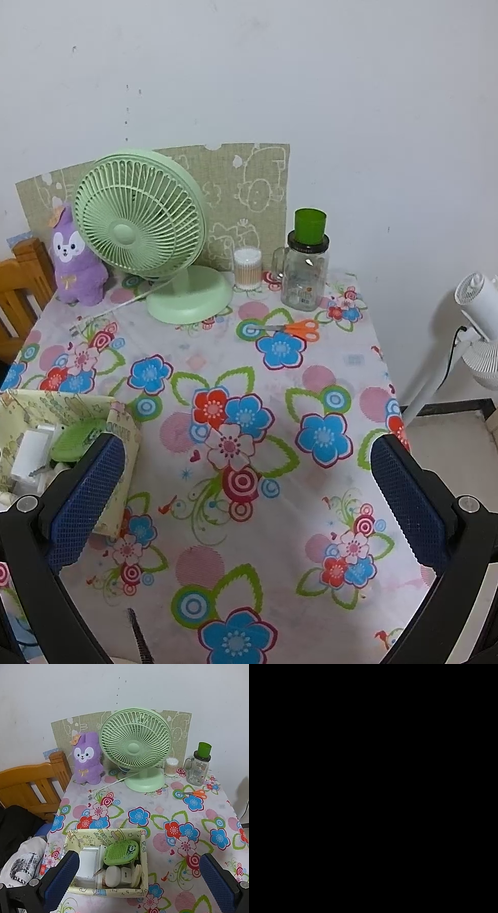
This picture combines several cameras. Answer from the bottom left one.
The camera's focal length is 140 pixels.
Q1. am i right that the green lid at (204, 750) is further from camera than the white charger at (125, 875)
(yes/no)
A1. yes

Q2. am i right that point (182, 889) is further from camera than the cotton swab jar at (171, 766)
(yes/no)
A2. no

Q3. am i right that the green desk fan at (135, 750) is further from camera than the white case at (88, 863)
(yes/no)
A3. yes

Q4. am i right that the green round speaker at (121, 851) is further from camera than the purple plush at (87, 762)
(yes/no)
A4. no

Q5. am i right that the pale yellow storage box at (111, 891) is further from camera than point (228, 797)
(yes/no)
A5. no

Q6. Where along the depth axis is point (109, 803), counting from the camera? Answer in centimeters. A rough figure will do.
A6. I'd estimate 54 cm.

